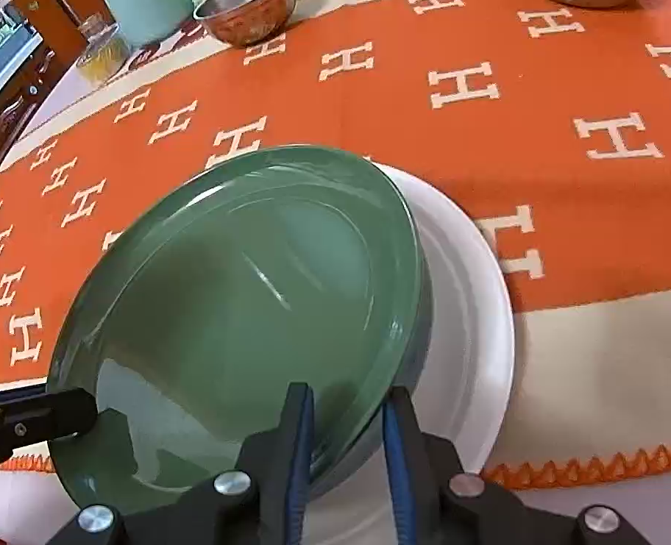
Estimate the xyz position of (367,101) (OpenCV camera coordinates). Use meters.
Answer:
(0.022, -0.122, 0.303)

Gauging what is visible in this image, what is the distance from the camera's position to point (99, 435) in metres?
0.163

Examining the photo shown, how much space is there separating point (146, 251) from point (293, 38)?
11.61 inches

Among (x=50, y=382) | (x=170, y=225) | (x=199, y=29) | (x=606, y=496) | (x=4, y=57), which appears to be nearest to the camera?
(x=606, y=496)

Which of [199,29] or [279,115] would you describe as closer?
[279,115]

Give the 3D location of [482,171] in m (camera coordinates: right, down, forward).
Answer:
(0.080, -0.056, 0.234)

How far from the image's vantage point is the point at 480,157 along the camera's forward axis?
0.240 meters

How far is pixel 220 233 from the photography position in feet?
0.653

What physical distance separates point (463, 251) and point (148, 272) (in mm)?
148

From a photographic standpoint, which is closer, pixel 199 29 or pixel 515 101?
pixel 515 101

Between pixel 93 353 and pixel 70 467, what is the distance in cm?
5.9

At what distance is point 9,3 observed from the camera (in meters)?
1.420

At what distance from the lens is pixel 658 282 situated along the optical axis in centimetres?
16.7

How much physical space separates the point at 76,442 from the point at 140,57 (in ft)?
1.910

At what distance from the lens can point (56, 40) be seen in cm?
78.5

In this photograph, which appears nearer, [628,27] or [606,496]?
[606,496]

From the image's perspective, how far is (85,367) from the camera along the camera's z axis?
18.9 cm

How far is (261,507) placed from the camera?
73mm

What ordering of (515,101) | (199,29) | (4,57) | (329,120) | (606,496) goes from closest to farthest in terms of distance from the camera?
1. (606,496)
2. (515,101)
3. (329,120)
4. (199,29)
5. (4,57)

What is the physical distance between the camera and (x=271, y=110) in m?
0.338

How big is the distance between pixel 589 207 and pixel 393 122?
0.450 ft

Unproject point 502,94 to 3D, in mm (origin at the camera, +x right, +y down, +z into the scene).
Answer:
(108, -117, 263)

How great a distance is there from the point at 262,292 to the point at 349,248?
4.0 cm
